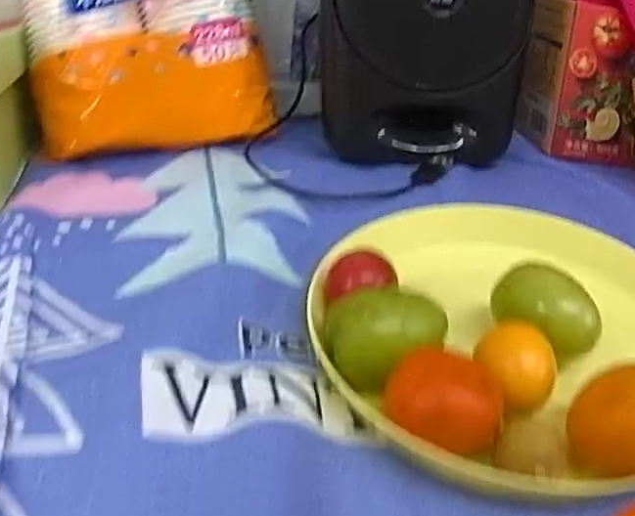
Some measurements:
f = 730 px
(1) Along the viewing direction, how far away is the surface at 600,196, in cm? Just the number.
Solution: 42.9
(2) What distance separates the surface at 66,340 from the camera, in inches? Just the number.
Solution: 11.1
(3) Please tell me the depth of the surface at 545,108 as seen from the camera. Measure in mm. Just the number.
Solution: 476
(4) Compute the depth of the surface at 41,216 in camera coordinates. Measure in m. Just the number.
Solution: 0.365
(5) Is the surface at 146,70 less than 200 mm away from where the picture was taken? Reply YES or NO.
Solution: NO.
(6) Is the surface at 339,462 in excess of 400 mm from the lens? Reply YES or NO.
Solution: NO.
